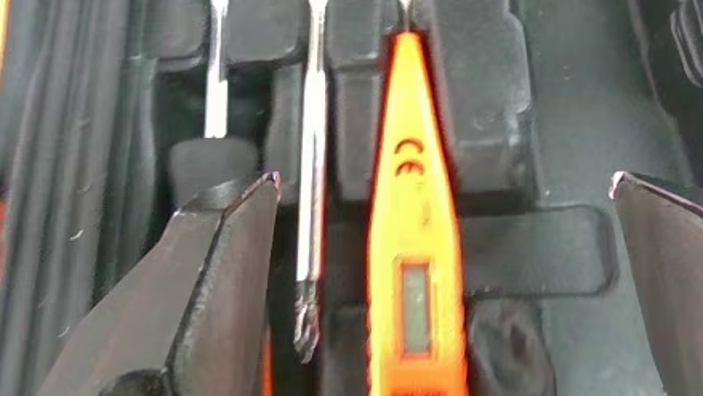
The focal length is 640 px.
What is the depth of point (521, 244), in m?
0.13
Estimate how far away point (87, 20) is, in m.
0.13
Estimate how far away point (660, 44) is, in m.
0.14
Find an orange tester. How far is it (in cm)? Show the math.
Location: (417, 323)
Opposite edges: (369, 251), (460, 250)
Apparent size = √((460 − 369)² + (251 − 250)²) = 91 px
Actual size ≈ 1.6 cm
Distance from the camera = focal length × actual size ÷ apparent size = 640 × 1.6 ÷ 91 = 11.3 cm
